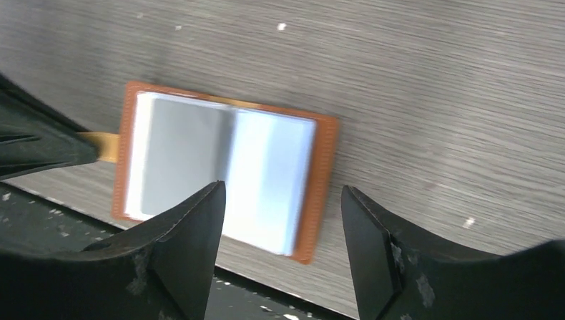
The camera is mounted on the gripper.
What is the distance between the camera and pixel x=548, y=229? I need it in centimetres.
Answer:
19.4 centimetres or so.
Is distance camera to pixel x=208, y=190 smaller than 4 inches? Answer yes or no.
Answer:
No
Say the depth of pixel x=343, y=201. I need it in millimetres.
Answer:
142 millimetres, roughly.
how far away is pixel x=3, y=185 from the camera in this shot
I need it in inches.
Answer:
About 11.4 inches from the camera.
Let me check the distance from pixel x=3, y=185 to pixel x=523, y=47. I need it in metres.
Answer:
Somewhere around 0.432 metres.
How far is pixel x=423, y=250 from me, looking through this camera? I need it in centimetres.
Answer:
The camera is 7.0 centimetres from pixel x=423, y=250.
